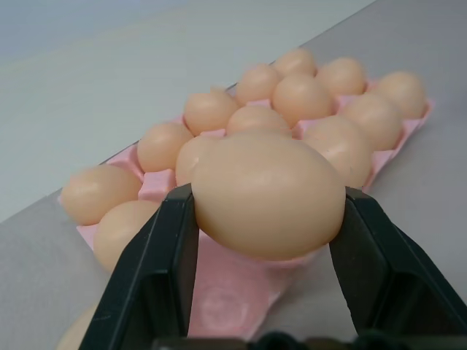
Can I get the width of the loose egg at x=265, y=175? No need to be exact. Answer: 0.04 metres
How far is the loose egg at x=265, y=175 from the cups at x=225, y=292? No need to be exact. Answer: 0.08 metres
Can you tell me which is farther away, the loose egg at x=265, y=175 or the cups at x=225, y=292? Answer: the cups
